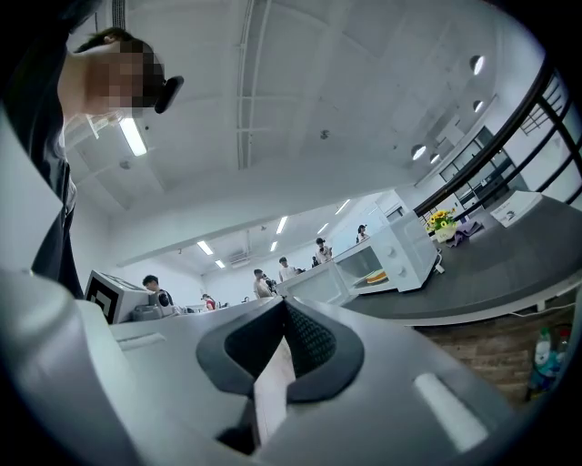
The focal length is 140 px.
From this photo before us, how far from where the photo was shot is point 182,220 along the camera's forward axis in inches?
78.16

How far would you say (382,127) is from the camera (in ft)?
8.972

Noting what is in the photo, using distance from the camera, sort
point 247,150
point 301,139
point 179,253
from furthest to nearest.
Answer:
point 179,253 → point 301,139 → point 247,150

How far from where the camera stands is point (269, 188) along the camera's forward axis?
2601mm

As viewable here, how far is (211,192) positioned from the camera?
2.299 metres

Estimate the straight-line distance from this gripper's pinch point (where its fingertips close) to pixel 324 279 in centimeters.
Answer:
68.2

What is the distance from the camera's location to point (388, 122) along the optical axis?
258.1cm

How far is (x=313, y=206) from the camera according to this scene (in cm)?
273.4

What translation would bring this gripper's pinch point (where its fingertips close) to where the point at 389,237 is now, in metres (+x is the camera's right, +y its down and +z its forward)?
(0.349, -0.035, 0.297)

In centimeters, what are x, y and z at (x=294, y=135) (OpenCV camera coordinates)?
(12.6, -204.2, 255.8)

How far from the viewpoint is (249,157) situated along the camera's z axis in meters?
2.472

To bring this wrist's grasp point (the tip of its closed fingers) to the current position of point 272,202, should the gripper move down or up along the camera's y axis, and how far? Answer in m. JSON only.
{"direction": "up", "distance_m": 0.598}

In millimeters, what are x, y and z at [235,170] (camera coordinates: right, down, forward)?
(-1090, -1255, 2587)

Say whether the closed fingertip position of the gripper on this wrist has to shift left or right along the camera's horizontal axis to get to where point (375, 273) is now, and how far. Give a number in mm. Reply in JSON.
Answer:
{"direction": "right", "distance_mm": 428}

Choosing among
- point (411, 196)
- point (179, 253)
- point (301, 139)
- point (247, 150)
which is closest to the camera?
point (247, 150)

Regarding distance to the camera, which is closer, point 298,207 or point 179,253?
point 298,207

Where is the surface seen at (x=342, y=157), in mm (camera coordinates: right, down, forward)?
(1518, -2075, 3447)

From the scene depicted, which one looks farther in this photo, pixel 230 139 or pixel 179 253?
pixel 179 253

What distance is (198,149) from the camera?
190.5 centimetres

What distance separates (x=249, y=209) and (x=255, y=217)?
19.4cm

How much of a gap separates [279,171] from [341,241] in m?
3.869

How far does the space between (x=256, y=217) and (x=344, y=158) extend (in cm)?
299.9

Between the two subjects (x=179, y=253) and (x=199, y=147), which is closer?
(x=199, y=147)

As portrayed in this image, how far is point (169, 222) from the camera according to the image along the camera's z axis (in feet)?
6.271

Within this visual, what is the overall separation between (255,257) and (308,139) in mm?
5001

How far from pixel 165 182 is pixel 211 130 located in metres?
1.325

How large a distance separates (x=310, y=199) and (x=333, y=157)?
1657 millimetres
